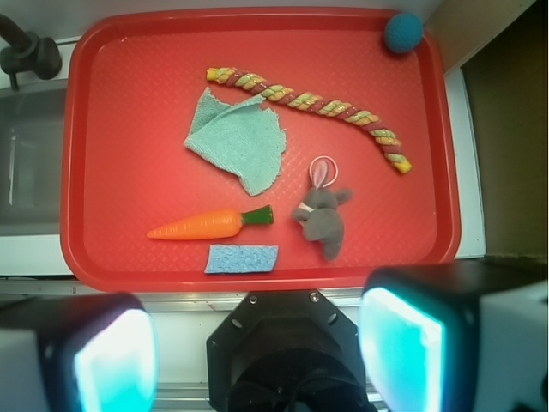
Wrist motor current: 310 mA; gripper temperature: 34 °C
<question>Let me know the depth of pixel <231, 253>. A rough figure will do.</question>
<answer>roughly 28 centimeters</answer>
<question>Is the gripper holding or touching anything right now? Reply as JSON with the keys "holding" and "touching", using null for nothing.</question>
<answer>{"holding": null, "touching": null}</answer>
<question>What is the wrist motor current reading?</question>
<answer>The wrist motor current is 310 mA.</answer>
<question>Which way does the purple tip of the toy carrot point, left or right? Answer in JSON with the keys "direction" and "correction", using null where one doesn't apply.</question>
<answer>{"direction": null, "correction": "The toy carrot has no purple tip; it is orange with a green top."}</answer>
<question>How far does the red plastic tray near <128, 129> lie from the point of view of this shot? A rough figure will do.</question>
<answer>roughly 30 centimeters</answer>
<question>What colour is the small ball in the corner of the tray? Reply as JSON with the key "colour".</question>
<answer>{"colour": "blue"}</answer>
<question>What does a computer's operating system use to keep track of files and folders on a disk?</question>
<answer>A file system</answer>
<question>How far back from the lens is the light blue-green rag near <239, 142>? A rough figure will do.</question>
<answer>roughly 28 centimeters</answer>
